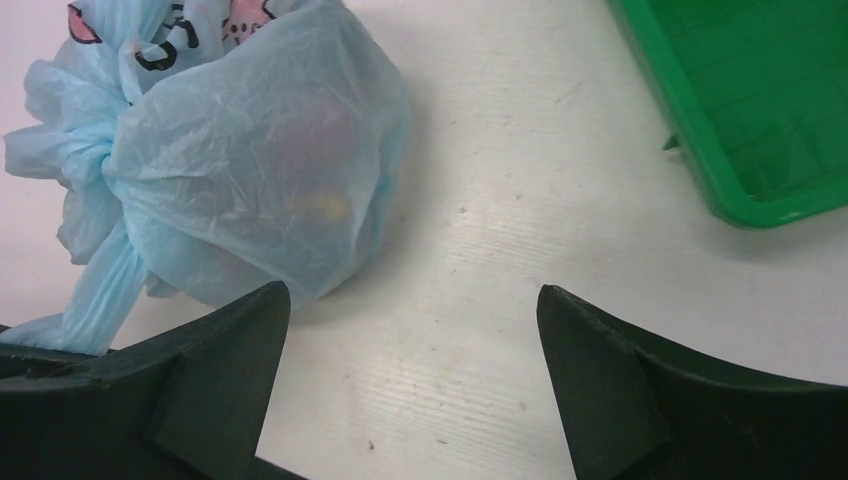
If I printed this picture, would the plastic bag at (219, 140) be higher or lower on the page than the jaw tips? Higher
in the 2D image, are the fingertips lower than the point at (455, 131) Yes
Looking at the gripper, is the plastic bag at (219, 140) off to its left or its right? Left
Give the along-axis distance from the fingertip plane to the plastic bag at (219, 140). 84 mm
